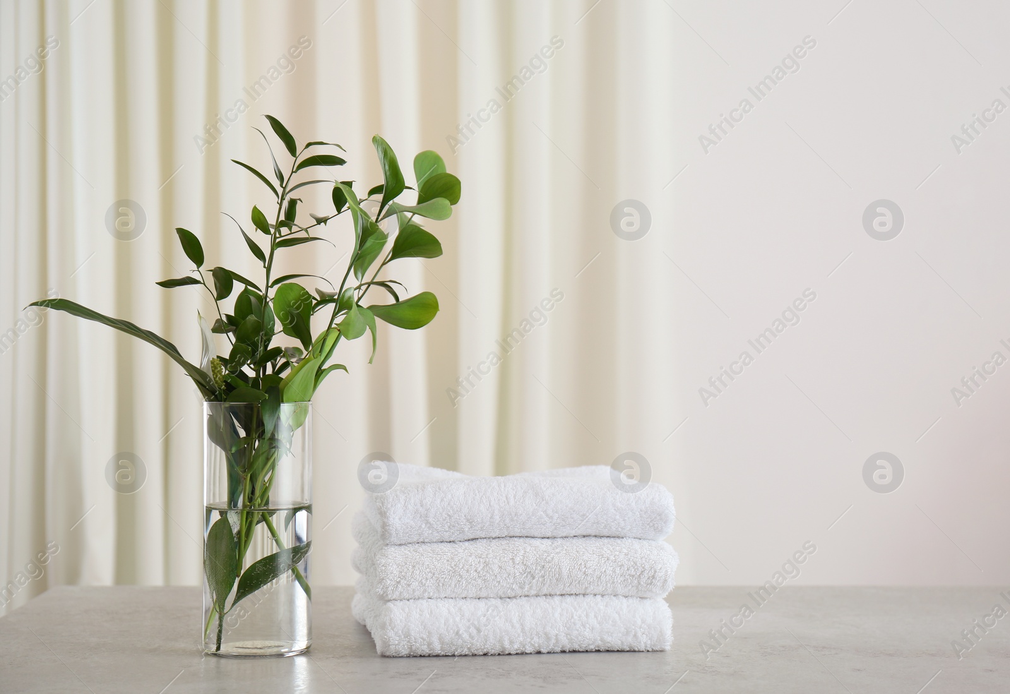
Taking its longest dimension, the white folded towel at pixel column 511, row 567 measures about 10.4 inches.
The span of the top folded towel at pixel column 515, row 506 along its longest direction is 10.1 inches.
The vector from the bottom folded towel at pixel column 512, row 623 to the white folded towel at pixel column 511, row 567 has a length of 1.8 inches.
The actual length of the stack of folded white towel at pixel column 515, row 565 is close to 10.4 inches.
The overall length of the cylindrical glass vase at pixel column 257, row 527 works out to 7.9 inches.
